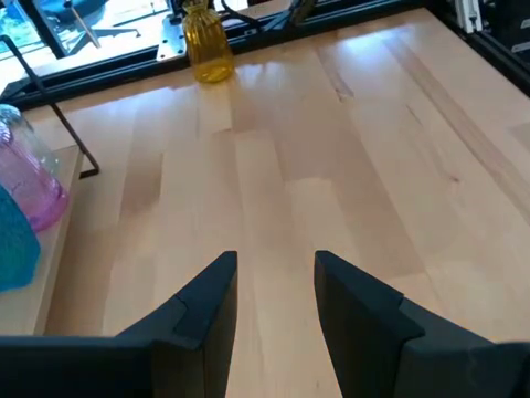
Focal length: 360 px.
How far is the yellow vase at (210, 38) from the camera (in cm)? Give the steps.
Actual size ≈ 5.9 cm
Edge pixels: (186, 45), (226, 34)
Size in the image = sqrt((226 - 186)^2 + (45 - 34)^2) = 41 px
Depth = focal length * actual size / size in the image = 360 * 5.9 / 41 = 51.8 cm
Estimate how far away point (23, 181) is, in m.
0.319
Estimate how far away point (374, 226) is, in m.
0.324
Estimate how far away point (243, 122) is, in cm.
46.1
